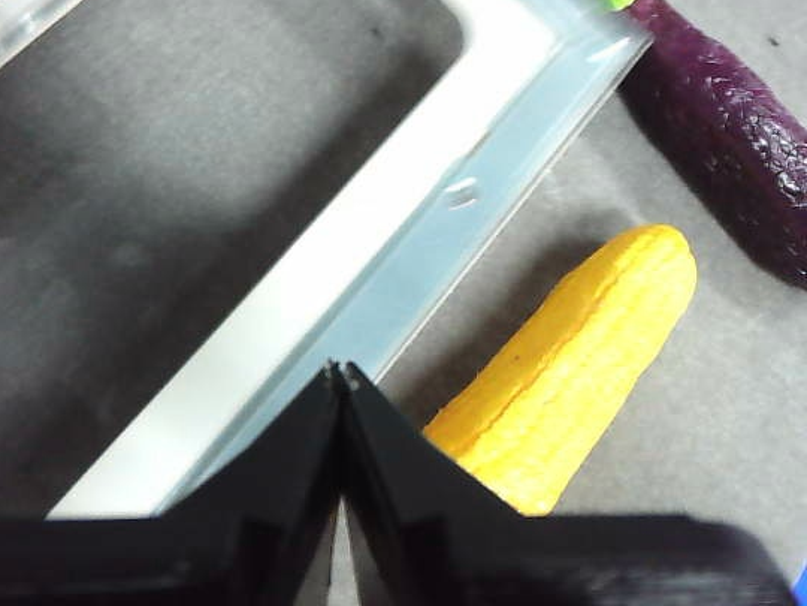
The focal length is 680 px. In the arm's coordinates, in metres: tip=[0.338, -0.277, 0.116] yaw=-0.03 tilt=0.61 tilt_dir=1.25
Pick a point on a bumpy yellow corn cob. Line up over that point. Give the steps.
Bumpy yellow corn cob: at (526, 422)
Going straight down, the gripper lands at: (282, 409)
Offset right in the picture ≈ 0.068 m
Offset up in the picture ≈ -0.004 m
Picture right, in the arm's axes = (cos(yaw), sin(yaw)) = (cos(-0.03), sin(-0.03)) = (1.000, -0.030)
Picture up, in the arm's axes = (-sin(yaw), cos(yaw)) = (0.030, 1.000)
Move = offset right × picture right + offset up × picture up = 0.068 × (1.000, -0.030) + (-0.004) × (0.030, 1.000) = (0.068, -0.006) m
Goal = tip + move = (0.338, -0.277) + (0.068, -0.006) = (0.406, -0.283) m
Length of the move = √(0.068² + (-0.006)²) = 0.068 m
Lined up already (within 0.02 m)? 0.068 ≥ 0.02, so no
